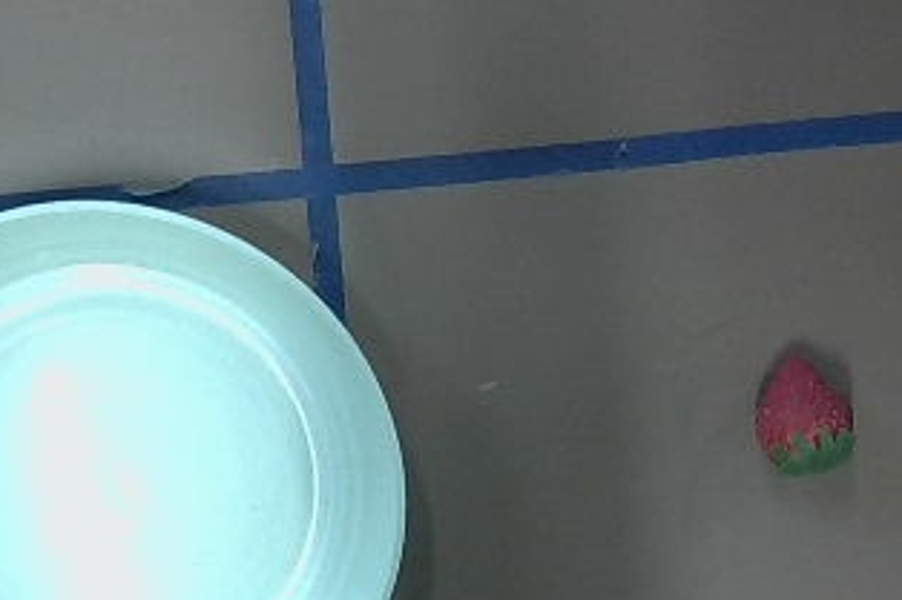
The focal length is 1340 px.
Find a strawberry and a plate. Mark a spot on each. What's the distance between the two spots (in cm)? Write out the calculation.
Strawberry: pixel (802, 417), depth ≈ 44.1 cm
Plate: pixel (101, 469), depth ≈ 45.4 cm
Gap across the image ≈ 23.3 cm
Depth gap = 45.4 - 44.1 = 1.3 cm
Distance = √(gap across the image² + depth gap²) = √(23.3² + 1.3²) = 23.3 cm
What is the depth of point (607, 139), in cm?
44.0
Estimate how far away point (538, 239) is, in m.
0.447
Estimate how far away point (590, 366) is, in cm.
45.7
